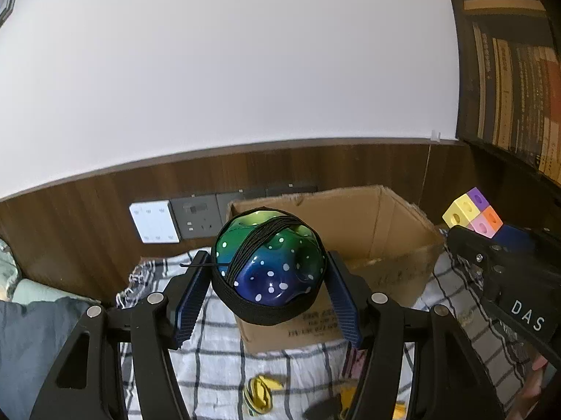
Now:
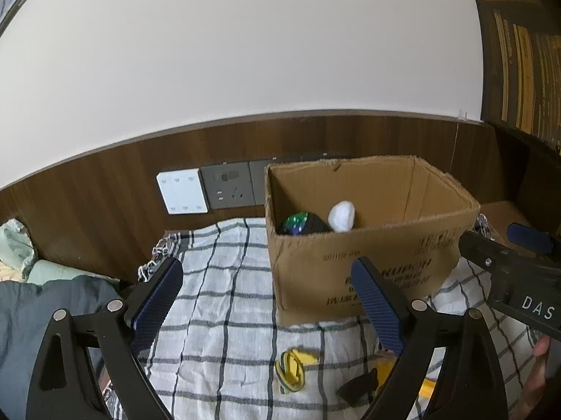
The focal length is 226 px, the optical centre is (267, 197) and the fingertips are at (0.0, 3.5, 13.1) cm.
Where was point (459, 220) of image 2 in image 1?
[422, 255]
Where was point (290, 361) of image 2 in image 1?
[257, 386]
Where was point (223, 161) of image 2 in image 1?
[192, 194]
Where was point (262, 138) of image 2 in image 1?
[228, 171]
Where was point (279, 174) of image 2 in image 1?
[242, 211]
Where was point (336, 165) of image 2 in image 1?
[299, 200]
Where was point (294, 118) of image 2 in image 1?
[259, 151]
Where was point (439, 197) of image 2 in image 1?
[405, 229]
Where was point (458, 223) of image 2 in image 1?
[421, 258]
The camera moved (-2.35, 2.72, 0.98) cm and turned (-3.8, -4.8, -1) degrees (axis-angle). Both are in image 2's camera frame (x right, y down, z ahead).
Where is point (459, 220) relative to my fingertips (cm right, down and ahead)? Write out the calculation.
In image 1: (422, 255)
Lens distortion: too large to triangulate
Depth by eye ~ 16.2 cm
Right of the camera ~ 19.1 cm
Down from the camera ~ 2.3 cm
Offset = (right, down, depth) - fingertips = (19.1, 2.3, 16.2) - (0.0, 3.5, 13.1) = (19.1, -1.2, 3.1) cm
Between the fingers? no
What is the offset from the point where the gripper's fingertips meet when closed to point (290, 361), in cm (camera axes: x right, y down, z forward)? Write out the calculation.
In image 1: (257, 386)
Lens distortion: too large to triangulate
Depth by eye ~ 19.8 cm
Right of the camera ~ 2.6 cm
Down from the camera ~ 17.9 cm
Offset = (right, down, depth) - fingertips = (2.6, 17.9, 19.8) - (0.0, 3.5, 13.1) = (2.6, 14.4, 6.7) cm
Between the fingers? no
